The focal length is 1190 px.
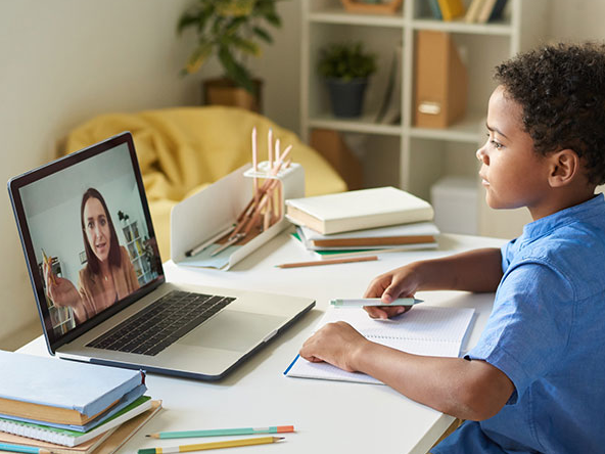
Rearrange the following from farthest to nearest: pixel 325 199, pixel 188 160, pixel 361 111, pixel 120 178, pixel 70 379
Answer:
pixel 361 111, pixel 188 160, pixel 325 199, pixel 120 178, pixel 70 379

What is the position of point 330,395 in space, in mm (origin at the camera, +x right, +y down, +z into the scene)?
(35, 212, 1509)

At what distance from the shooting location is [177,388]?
5.02 feet

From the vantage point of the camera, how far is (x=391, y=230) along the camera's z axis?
6.96 ft

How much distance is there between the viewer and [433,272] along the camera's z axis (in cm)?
187

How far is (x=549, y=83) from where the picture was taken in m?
1.55

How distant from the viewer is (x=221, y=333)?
1685 mm

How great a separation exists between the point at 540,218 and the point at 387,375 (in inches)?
12.6

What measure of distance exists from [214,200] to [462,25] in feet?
7.28

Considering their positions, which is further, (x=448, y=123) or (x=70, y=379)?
(x=448, y=123)

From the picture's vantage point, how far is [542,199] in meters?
1.62

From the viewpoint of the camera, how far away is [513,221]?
363 centimetres

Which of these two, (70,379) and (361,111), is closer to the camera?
(70,379)

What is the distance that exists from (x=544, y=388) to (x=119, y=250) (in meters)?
0.64

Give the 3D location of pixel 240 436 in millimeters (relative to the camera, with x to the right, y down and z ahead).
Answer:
(-72, 244, 1400)

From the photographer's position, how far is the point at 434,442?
1.45 meters

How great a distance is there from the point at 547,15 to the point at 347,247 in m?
2.65

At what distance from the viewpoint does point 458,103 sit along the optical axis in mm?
4374

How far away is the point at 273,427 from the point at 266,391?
0.12 metres

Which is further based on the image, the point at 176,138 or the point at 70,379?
the point at 176,138

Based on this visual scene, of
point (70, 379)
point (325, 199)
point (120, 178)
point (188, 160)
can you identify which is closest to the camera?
point (70, 379)

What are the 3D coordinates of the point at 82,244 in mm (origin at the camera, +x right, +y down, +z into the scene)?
(-305, 25, 1646)

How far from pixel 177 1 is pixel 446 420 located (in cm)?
299
